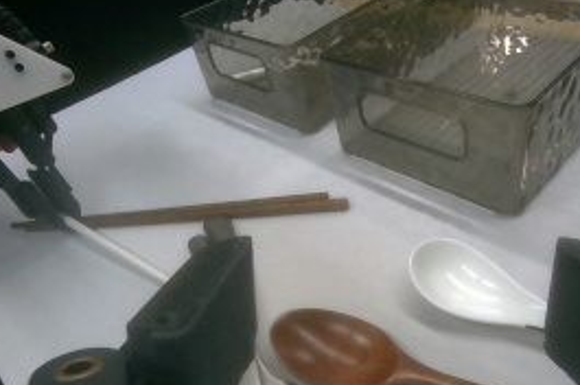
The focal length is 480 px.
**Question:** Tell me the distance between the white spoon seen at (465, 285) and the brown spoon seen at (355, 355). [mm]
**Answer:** The brown spoon seen at (355, 355) lies at a distance from the white spoon seen at (465, 285) of about 69 millimetres.

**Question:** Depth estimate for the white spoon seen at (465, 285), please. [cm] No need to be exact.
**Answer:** The range from the camera to the white spoon seen at (465, 285) is 25 centimetres.

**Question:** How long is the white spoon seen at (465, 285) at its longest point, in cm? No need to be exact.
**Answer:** The estimated length of the white spoon seen at (465, 285) is 7 centimetres.

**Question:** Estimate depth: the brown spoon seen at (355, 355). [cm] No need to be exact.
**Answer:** Along the camera's viewing axis, the brown spoon seen at (355, 355) is 22 centimetres out.

